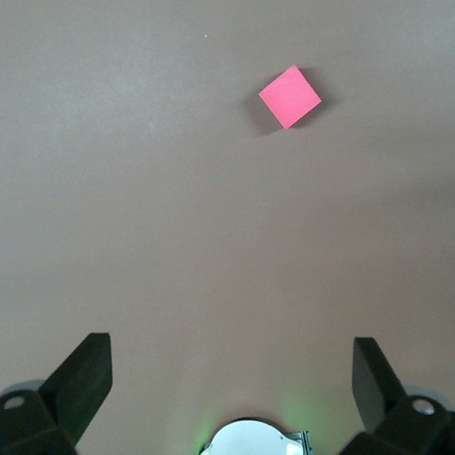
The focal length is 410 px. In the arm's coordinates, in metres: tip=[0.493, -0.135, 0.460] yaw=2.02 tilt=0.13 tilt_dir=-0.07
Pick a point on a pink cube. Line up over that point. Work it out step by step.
Pink cube: at (289, 96)
Spot straight below the gripper: (271, 183)
Error right in the image ≈ 0.028 m
Error up in the image ≈ 0.124 m
Image right, in the arm's axes = (cos(yaw), sin(yaw)) = (cos(2.02), sin(2.02)) = (-0.434, 0.901)
Image up, in the arm's axes = (-sin(yaw), cos(yaw)) = (-0.901, -0.434)
Move = error right × image right + error up × image up = 0.028 × (-0.434, 0.901) + 0.124 × (-0.901, -0.434) = (-0.124, -0.029) m
Target = tip + move = (0.493, -0.135) + (-0.124, -0.029) = (0.369, -0.164) m
Length of the move = √((-0.124)² + (-0.029)²) = 0.127 m
Lined up before the move (within 0.02 m)? 0.127 ≥ 0.02, so no
